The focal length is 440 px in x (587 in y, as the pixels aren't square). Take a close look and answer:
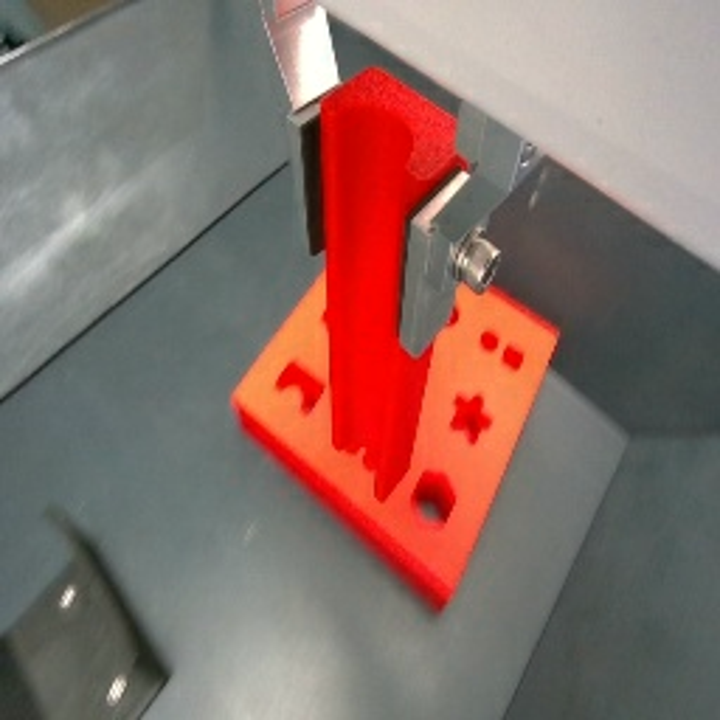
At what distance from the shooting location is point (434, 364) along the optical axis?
421 millimetres

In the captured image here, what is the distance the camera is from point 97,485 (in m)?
0.42

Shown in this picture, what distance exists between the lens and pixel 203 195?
0.55 metres

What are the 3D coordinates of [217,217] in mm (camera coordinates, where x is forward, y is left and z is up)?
(564, 172, 138)

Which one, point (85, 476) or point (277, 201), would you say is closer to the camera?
point (85, 476)

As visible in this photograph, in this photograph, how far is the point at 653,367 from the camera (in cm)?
40.2

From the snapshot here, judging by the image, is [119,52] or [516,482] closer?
[516,482]

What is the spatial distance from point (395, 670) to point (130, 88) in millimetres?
542

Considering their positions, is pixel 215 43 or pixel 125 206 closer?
pixel 125 206

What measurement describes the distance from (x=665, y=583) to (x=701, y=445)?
116 millimetres

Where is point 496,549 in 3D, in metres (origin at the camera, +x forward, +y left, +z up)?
(0.398, -0.132, -0.130)

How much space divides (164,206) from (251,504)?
29.8cm

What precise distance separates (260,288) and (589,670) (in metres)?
0.42

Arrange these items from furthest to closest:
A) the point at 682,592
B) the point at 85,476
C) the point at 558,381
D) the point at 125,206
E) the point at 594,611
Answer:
the point at 125,206 > the point at 558,381 > the point at 85,476 > the point at 594,611 > the point at 682,592

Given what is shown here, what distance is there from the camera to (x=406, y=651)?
0.36 meters

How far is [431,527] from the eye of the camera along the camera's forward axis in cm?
35.4

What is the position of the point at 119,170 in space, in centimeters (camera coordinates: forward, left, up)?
(50.3, 26.8, 16.5)

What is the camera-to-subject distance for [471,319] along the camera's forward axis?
1.457 feet

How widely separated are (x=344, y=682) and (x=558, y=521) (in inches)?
8.79

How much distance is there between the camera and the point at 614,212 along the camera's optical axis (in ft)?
1.24

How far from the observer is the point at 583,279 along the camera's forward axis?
41.9 centimetres

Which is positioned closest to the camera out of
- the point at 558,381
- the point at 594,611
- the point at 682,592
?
the point at 682,592

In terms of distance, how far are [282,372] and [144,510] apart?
0.527 feet
